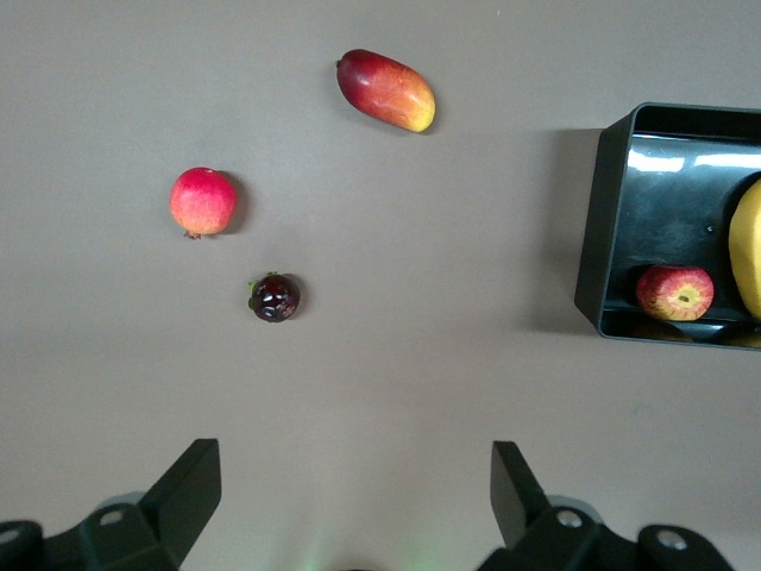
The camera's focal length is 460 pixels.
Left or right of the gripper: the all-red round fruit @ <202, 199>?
left
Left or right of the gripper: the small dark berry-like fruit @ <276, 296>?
left
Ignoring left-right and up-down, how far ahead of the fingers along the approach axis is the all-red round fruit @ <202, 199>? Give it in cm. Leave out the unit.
37.3
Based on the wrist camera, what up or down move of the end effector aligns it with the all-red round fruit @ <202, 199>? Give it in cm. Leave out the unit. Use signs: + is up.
+13.4
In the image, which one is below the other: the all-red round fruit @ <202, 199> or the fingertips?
the fingertips
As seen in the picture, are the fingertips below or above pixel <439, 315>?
below
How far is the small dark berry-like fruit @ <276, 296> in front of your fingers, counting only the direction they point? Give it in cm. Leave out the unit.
40.2
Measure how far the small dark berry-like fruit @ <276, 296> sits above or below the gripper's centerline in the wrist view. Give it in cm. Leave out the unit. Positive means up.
+1.9
